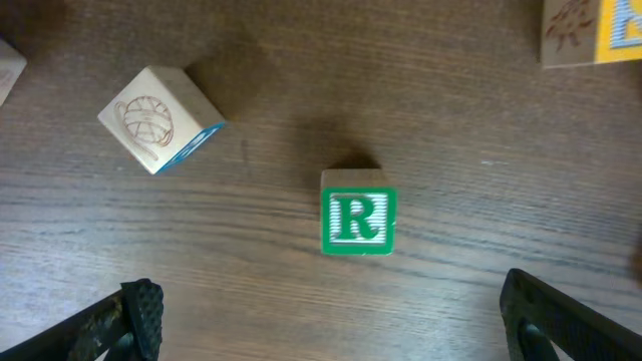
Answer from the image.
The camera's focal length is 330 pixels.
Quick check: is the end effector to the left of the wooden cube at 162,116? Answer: No.
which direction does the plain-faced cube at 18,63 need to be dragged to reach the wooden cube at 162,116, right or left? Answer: Right.
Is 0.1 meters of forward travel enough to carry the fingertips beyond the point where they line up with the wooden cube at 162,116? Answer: Yes.
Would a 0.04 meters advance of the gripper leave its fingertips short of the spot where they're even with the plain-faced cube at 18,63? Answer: Yes.
